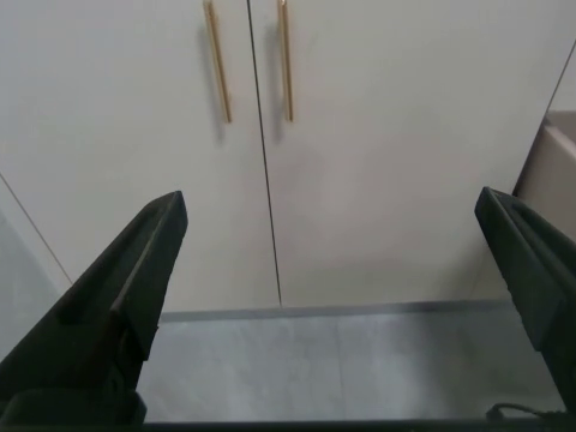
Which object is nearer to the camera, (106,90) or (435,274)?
(106,90)

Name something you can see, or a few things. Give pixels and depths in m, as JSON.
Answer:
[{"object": "cabinet doors", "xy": [246, 180], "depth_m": 0.626}]

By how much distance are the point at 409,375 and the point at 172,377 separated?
54.3cm

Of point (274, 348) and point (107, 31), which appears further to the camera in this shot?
point (274, 348)

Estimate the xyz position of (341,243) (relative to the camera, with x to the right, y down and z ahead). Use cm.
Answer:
(10.1, 5.0, 73.7)

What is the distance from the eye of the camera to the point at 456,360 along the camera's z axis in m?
0.887

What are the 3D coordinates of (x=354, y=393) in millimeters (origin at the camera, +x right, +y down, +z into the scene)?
(148, 391, 854)

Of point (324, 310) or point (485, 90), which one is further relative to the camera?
point (324, 310)

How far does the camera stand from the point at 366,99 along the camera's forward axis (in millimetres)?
536

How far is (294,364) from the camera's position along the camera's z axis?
90.9cm

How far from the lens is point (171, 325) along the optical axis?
99.1 centimetres

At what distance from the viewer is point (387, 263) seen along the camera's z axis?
2.574ft

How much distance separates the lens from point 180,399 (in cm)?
86.9

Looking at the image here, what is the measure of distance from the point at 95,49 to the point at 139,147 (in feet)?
0.457

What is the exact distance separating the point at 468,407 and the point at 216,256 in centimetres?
62.6

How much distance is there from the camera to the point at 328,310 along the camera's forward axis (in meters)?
0.976

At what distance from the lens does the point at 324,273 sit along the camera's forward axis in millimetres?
800

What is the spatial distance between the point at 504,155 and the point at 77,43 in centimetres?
62.0
